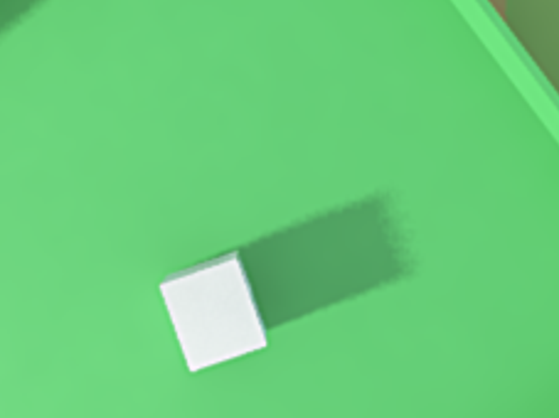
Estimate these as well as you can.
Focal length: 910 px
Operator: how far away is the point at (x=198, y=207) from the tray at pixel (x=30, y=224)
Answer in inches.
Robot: 1.8 inches
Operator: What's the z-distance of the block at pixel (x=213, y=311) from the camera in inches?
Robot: 9.2 inches
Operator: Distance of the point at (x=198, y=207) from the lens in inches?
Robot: 9.9 inches
